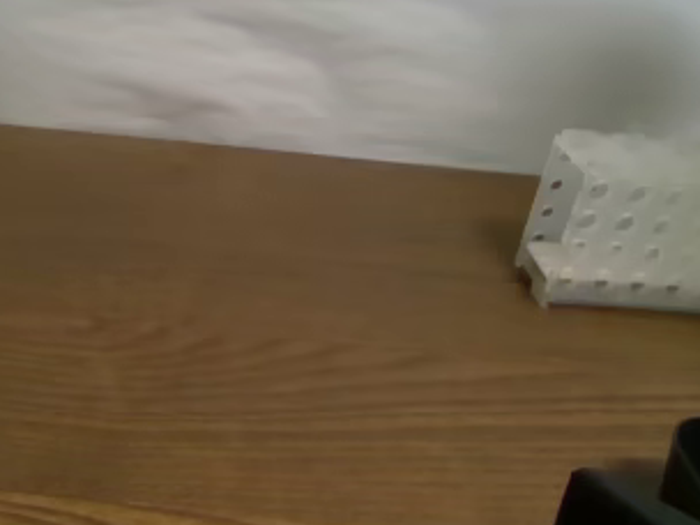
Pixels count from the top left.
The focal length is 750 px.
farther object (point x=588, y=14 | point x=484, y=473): point x=588, y=14
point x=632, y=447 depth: 15.6 inches
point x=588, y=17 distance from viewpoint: 23.9 inches
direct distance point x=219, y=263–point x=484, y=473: 7.9 inches
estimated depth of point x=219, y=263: 18.5 inches
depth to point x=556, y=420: 15.9 inches
